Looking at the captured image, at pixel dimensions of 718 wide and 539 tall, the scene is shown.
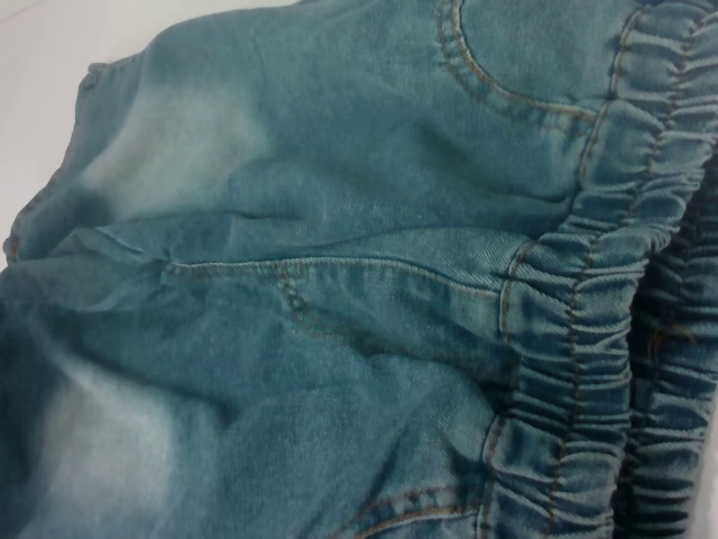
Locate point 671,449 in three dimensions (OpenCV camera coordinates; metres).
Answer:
(0.100, 0.058, 0.224)

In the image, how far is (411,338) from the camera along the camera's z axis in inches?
11.17

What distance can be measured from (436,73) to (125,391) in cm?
25.8

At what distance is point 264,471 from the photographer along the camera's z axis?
317 millimetres

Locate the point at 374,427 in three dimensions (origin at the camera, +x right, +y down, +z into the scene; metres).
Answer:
(0.003, 0.065, 0.283)

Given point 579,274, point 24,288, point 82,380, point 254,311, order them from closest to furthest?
point 579,274 < point 254,311 < point 82,380 < point 24,288

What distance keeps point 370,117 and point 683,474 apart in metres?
0.202

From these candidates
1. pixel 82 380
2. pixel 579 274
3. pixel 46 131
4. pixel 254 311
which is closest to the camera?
pixel 579 274

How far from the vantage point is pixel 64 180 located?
530 mm

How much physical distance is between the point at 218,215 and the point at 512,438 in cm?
20.7

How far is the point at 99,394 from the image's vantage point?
16.69 inches

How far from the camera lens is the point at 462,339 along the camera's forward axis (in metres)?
0.269

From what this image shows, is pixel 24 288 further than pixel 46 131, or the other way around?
pixel 46 131

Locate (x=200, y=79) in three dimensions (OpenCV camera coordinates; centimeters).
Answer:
(-10.5, -12.2, 43.4)

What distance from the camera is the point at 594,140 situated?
0.251 meters

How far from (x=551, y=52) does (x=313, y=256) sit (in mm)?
138

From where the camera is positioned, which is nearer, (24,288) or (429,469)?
(429,469)

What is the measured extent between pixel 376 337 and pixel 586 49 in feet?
0.466

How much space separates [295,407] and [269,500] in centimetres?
4.2

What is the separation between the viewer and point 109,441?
0.408m

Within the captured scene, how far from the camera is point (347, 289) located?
31.1 cm

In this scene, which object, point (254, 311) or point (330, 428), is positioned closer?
point (330, 428)

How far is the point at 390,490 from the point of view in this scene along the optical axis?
0.882ft
